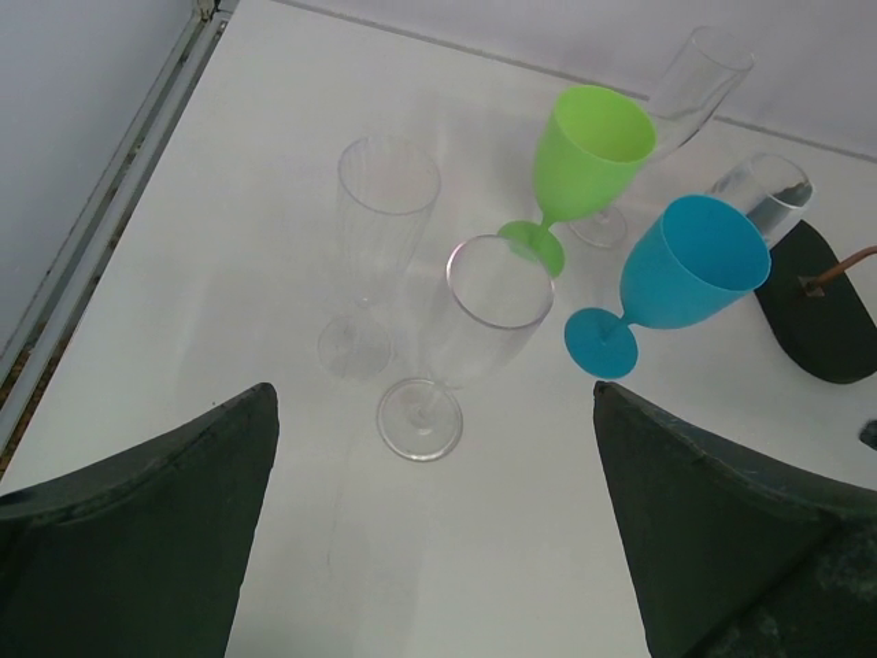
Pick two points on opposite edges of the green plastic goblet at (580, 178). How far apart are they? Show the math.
Real size ≈ 7.2 cm
Edges: (538, 146), (611, 202)
Apparent size = √((611 - 538)² + (202 - 146)²) = 92 px
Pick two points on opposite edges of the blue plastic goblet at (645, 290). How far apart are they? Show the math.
Real size ≈ 18.3 cm
Edges: (566, 343), (750, 221)
Apparent size = √((750 - 566)² + (343 - 221)²) = 221 px
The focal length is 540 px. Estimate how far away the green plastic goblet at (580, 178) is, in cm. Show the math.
Distance from the camera = focal length × real size / apparent size = 540 × 7.2 / 92 = 42.3 cm
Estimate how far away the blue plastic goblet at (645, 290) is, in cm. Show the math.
Distance from the camera = focal length × real size / apparent size = 540 × 18.3 / 221 = 44.7 cm
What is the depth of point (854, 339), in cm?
56.2
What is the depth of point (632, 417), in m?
0.12
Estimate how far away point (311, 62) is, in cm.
60.7
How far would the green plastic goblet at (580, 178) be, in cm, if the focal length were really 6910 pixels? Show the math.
Distance from the camera = focal length × real size / apparent size = 6910 × 7.2 / 92 = 540.8 cm
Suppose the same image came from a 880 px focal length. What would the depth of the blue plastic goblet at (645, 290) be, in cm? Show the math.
Distance from the camera = focal length × real size / apparent size = 880 × 18.3 / 221 = 72.9 cm
